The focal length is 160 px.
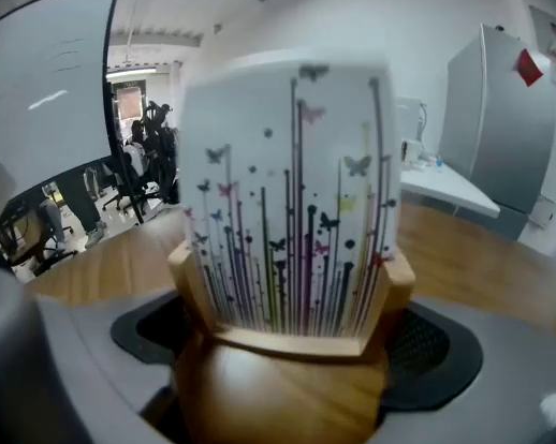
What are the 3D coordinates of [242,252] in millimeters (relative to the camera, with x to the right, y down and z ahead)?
(-20, 17, 87)

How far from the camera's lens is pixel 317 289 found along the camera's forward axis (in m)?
0.088

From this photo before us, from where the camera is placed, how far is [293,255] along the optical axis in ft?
0.261

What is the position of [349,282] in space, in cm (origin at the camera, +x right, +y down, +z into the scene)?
(4.0, 3.4, 8.3)

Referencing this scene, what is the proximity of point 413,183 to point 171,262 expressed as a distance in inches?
16.71

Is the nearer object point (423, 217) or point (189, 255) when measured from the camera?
point (189, 255)

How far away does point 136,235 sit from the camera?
0.197 meters

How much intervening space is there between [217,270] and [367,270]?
8.8cm

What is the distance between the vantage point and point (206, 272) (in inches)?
3.84

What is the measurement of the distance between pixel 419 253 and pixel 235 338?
0.646 feet

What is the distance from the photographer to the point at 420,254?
14.2cm

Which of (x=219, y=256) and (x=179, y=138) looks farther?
(x=219, y=256)

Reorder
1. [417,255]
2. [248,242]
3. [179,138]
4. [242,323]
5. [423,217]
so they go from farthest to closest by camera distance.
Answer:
1. [423,217]
2. [417,255]
3. [242,323]
4. [248,242]
5. [179,138]

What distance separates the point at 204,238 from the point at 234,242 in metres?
0.015

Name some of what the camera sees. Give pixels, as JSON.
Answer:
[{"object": "light wooden card stand", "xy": [288, 344]}]

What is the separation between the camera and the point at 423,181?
29.9 centimetres

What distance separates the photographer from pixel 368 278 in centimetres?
8.1

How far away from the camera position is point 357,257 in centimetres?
7.9
